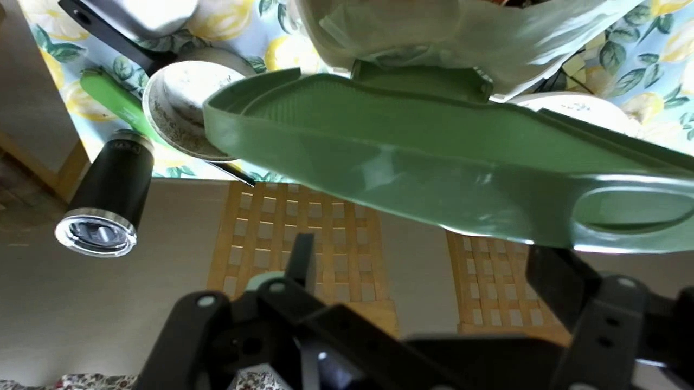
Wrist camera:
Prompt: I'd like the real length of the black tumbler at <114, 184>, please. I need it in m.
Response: I'd say 0.19m.

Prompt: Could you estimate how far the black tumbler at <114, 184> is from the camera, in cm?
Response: 55cm from the camera.

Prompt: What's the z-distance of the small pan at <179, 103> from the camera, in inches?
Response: Roughly 23in.

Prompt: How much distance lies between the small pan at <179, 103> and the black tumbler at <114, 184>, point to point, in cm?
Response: My estimate is 15cm.

